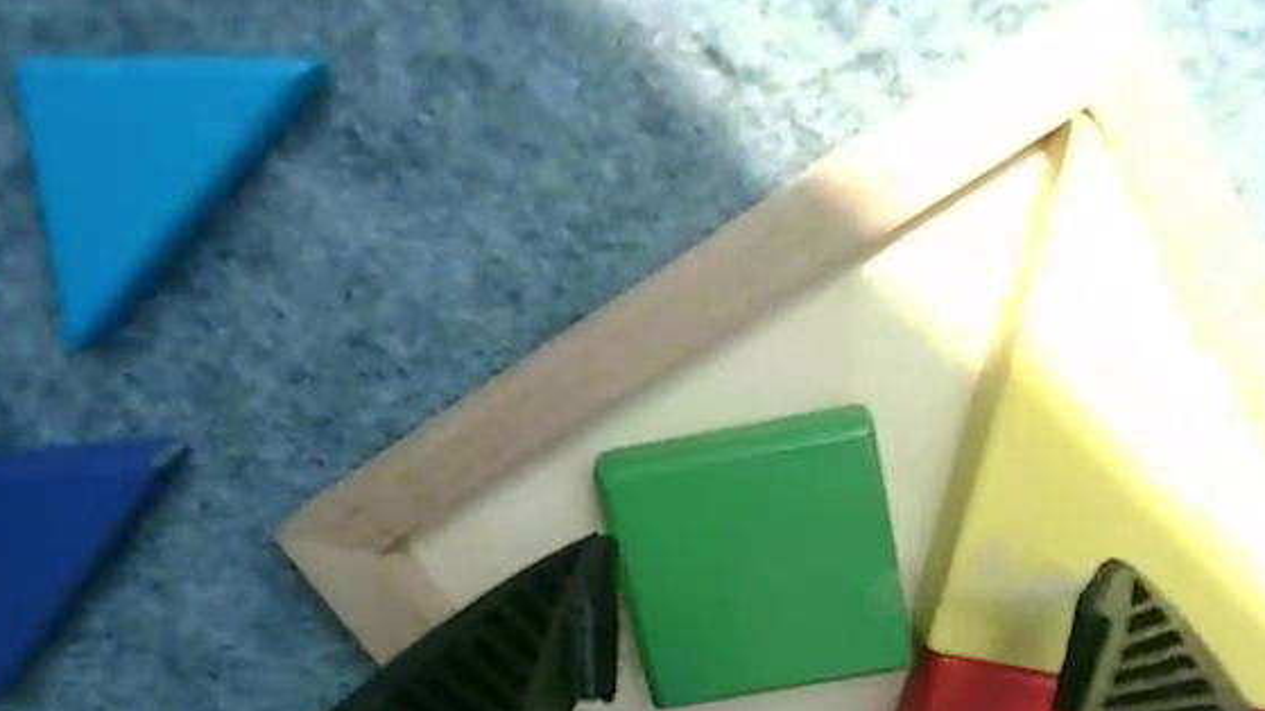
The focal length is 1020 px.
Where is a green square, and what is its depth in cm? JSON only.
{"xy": [763, 553], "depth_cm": 13.0}
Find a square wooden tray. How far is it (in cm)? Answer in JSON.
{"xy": [684, 318], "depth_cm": 12.5}
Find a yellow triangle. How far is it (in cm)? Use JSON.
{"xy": [1137, 447], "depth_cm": 12.6}
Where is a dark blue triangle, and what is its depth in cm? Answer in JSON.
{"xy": [28, 537], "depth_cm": 13.1}
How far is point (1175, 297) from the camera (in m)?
0.124
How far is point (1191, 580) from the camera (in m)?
0.130
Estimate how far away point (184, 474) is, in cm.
13.8
